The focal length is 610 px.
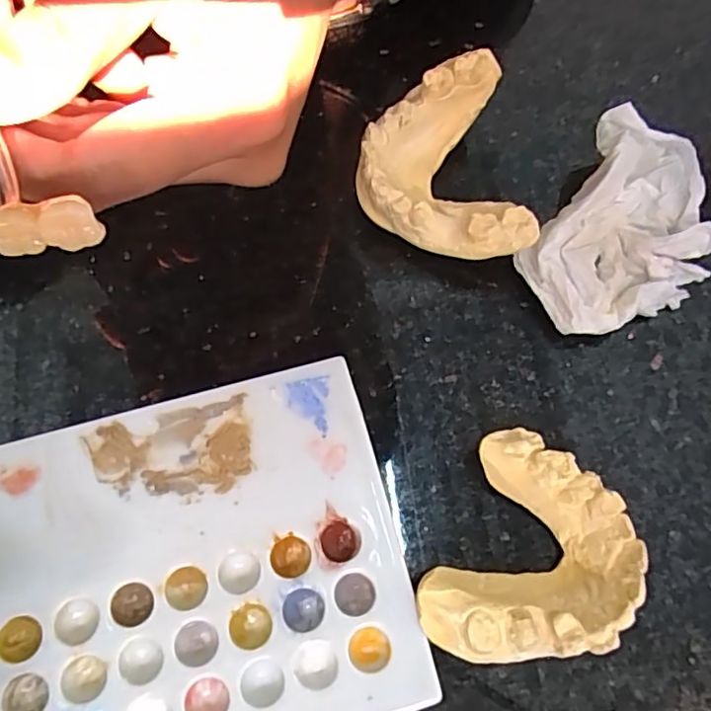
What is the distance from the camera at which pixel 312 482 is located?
0.167 metres

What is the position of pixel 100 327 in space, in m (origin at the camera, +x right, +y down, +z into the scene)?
(-0.080, -0.009, 0.192)

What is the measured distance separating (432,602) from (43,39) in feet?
0.508

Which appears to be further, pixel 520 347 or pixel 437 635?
pixel 520 347

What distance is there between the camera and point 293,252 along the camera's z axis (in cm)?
20.5

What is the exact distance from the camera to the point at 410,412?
18.7 centimetres

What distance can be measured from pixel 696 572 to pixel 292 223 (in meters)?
0.163

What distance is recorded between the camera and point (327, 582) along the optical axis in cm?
15.9

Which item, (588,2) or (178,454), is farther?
(588,2)

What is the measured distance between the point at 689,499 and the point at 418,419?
8.3 cm

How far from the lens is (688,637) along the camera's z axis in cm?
16.7

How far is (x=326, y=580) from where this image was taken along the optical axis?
0.159 meters

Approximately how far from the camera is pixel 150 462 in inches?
6.61

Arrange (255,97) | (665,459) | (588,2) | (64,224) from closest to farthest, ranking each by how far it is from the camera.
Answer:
(64,224) → (255,97) → (665,459) → (588,2)

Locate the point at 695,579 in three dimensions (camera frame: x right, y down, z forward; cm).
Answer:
(9.6, 6.3, 17.2)

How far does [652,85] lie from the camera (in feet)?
0.785

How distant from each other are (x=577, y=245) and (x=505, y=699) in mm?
134

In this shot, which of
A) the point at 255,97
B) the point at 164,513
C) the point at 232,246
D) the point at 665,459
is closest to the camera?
the point at 255,97

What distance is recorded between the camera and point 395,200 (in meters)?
0.191

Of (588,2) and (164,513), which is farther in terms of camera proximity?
(588,2)

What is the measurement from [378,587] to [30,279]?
14.4 centimetres

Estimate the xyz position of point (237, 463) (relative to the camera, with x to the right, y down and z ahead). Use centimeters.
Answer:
(-3.3, 3.0, 16.9)

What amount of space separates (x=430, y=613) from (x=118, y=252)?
0.147m
